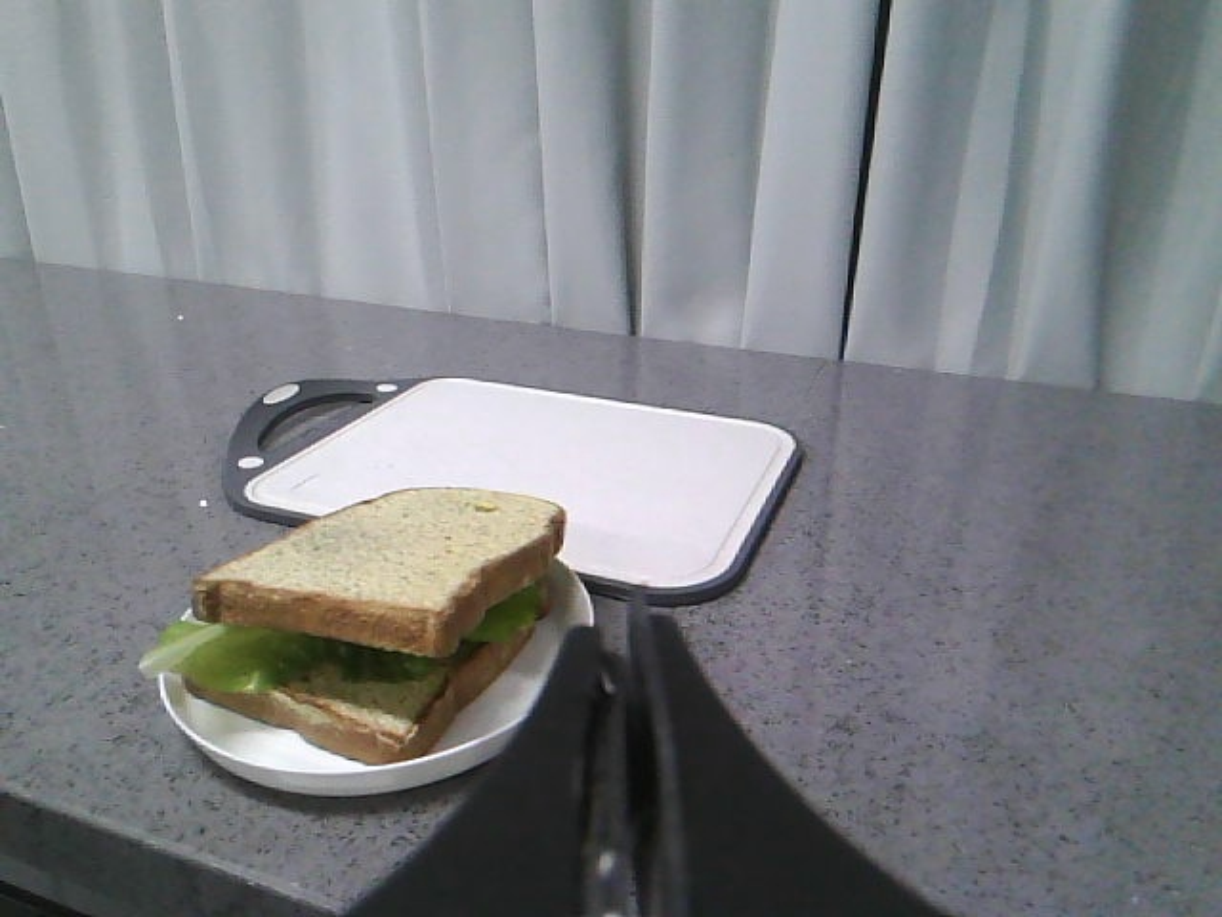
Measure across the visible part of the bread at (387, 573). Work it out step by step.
Real span ≈ 13.4 cm
Edges: (205, 573), (543, 573)
Span in the image = 543 - 205 = 338 px
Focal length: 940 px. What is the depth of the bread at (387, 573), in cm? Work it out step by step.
Distance from the camera = focal length * real span / span in the image = 940 * 13.4 / 338 = 37.3 cm
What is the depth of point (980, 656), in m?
0.435
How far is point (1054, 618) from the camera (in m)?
0.465
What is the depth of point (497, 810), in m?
0.074
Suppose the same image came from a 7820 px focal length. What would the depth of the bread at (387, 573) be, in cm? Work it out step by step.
Distance from the camera = focal length * real span / span in the image = 7820 * 13.4 / 338 = 310.0 cm
